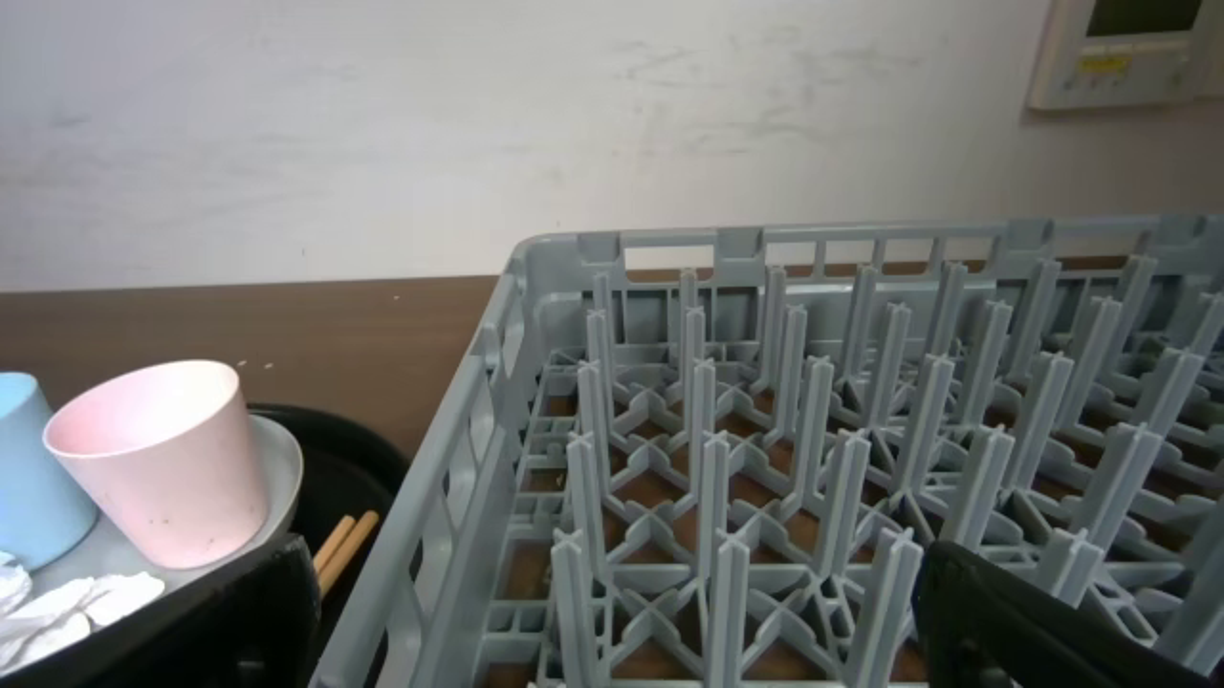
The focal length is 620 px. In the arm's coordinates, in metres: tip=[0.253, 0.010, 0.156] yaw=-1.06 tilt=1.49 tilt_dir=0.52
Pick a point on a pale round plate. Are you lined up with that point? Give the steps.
Pale round plate: pixel (104, 555)
Spot straight below the gripper: below the picture
Offset right in the picture ~ -0.276 m
Offset up in the picture ~ 0.159 m
Picture right, in the arm's axes = (cos(yaw), sin(yaw)) = (cos(-1.06), sin(-1.06)) = (0.489, -0.872)
Picture up, in the arm's axes = (-sin(yaw), cos(yaw)) = (0.872, 0.489)
Move = offset right * picture right + offset up * picture up = -0.276 * (0.489, -0.872) + 0.159 * (0.872, 0.489) = (0.004, 0.318) m
Goal = tip + move = (0.253, 0.010) + (0.004, 0.318) = (0.257, 0.328) m
Length of the move = sqrt(0.004**2 + 0.318**2) = 0.318 m
Lined up (within 0.02 m)? 0.318 >= 0.02, so no
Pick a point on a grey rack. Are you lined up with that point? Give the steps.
Grey rack: pixel (685, 570)
Spot straight below the gripper: below the picture
Offset right in the picture ~ 0.026 m
Offset up in the picture ~ 0.128 m
Picture right, in the arm's axes = (cos(yaw), sin(yaw)) = (cos(-1.06), sin(-1.06)) = (0.489, -0.872)
Picture up, in the arm's axes = (-sin(yaw), cos(yaw)) = (0.872, 0.489)
Move = offset right * picture right + offset up * picture up = 0.026 * (0.489, -0.872) + 0.128 * (0.872, 0.489) = (0.124, 0.040) m
Goal = tip + move = (0.253, 0.010) + (0.124, 0.040) = (0.377, 0.050) m
Length of the move = sqrt(0.124**2 + 0.040**2) = 0.130 m
Lined up (within 0.02 m)? 0.130 >= 0.02, so no
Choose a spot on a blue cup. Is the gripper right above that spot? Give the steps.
Blue cup: pixel (48, 513)
Spot straight below the gripper: below the picture
Offset right in the picture ~ -0.293 m
Offset up in the picture ~ 0.162 m
Picture right, in the arm's axes = (cos(yaw), sin(yaw)) = (cos(-1.06), sin(-1.06)) = (0.489, -0.872)
Picture up, in the arm's axes = (-sin(yaw), cos(yaw)) = (0.872, 0.489)
Move = offset right * picture right + offset up * picture up = -0.293 * (0.489, -0.872) + 0.162 * (0.872, 0.489) = (-0.002, 0.335) m
Goal = tip + move = (0.253, 0.010) + (-0.002, 0.335) = (0.251, 0.345) m
Length of the move = sqrt((-0.002)**2 + 0.335**2) = 0.335 m
Lined up (within 0.02 m)? 0.335 >= 0.02, so no
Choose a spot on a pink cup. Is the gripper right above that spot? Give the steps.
Pink cup: pixel (117, 427)
Spot straight below the gripper: below the picture
Offset right in the picture ~ -0.248 m
Offset up in the picture ~ 0.176 m
Picture right, in the arm's axes = (cos(yaw), sin(yaw)) = (cos(-1.06), sin(-1.06)) = (0.489, -0.872)
Picture up, in the arm's axes = (-sin(yaw), cos(yaw)) = (0.872, 0.489)
Move = offset right * picture right + offset up * picture up = -0.248 * (0.489, -0.872) + 0.176 * (0.872, 0.489) = (0.032, 0.302) m
Goal = tip + move = (0.253, 0.010) + (0.032, 0.302) = (0.285, 0.312) m
Length of the move = sqrt(0.032**2 + 0.302**2) = 0.304 m
Lined up (within 0.02 m)? 0.304 >= 0.02, so no
